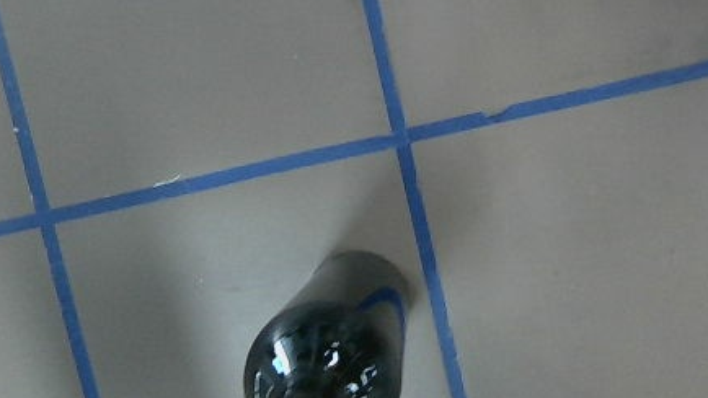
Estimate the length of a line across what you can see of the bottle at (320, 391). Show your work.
Actual span ≈ 7.1 cm
Opposite edges: (243, 386), (399, 397)
Span in the image = √((399 - 243)² + (397 - 386)²) = 156 px
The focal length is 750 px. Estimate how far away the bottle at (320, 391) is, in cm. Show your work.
Distance = focal length · actual span / span in the image = 750 · 7.1 / 156 = 34.1 cm
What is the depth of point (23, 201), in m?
0.497
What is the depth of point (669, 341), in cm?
48.6
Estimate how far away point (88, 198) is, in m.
0.495
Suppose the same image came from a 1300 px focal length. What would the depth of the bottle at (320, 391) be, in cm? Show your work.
Distance = focal length · actual span / span in the image = 1300 · 7.1 / 156 = 59.2 cm
